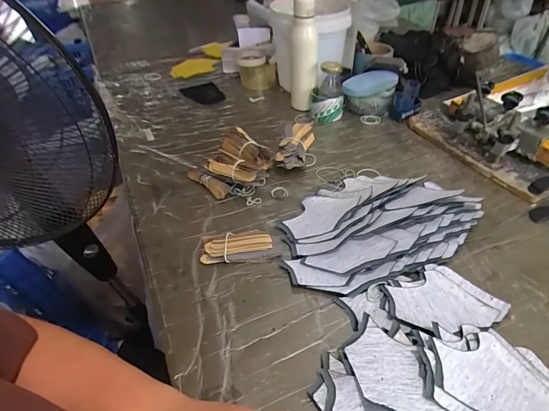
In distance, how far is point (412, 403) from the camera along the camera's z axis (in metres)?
0.311

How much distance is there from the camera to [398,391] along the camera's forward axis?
32.2 centimetres

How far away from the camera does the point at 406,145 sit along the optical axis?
2.379 ft

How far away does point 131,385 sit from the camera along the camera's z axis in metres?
0.290

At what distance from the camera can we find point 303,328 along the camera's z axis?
0.413 metres

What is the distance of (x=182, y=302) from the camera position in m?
0.456

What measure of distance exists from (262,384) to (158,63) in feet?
3.504

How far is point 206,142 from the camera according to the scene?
76.2 cm

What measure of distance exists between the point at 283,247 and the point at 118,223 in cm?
51.0

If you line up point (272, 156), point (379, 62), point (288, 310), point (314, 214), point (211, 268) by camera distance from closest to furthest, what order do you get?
point (288, 310)
point (211, 268)
point (314, 214)
point (272, 156)
point (379, 62)

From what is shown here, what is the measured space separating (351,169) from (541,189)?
0.349 m

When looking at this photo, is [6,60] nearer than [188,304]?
No

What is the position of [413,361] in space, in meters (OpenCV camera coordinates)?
(0.158, 0.176, 0.344)

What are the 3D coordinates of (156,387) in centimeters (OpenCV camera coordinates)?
(-10.5, 16.4, 29.4)

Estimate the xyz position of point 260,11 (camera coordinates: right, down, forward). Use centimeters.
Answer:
(-3.4, -53.8, 96.5)

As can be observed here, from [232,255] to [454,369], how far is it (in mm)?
326

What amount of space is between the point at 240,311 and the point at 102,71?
92.4 centimetres

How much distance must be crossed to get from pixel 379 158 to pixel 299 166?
181 millimetres

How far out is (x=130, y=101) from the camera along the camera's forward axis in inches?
37.34

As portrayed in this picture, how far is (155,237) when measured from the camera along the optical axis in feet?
1.792

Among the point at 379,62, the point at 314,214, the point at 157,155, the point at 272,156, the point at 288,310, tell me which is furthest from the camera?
the point at 379,62

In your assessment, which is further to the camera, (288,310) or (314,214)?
(314,214)
